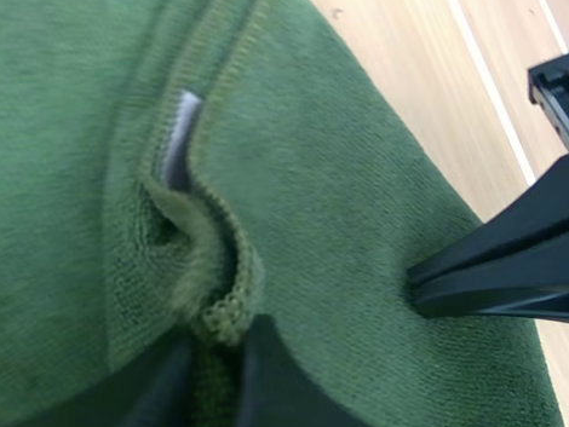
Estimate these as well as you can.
Looking through the camera, the surface at (x=394, y=153) is about 19 cm away.
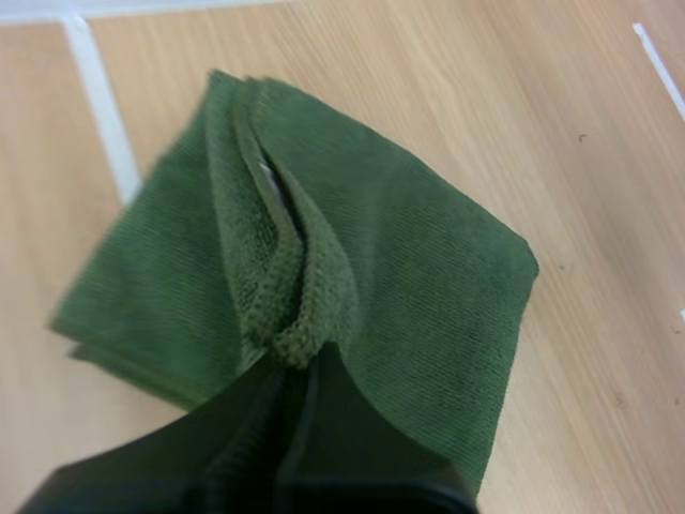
Looking through the camera, the towel at pixel (x=407, y=246) is about 23 cm away.
